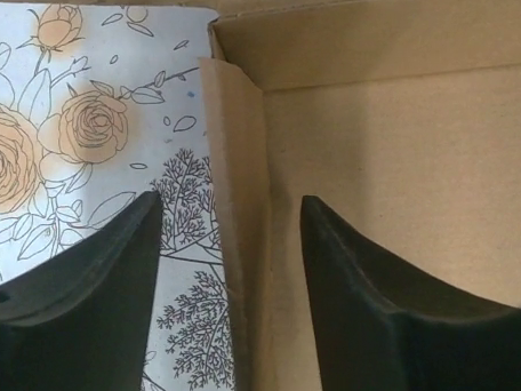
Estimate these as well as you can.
Q1. To move the paper box seen at (469, 30) farther from the frame's centre, would a left or right pan of the camera help?
A1. left

Q2. Splitting the image down the middle, would the right piece hold less or more of the paper box seen at (469, 30) than the left piece?
A2. more

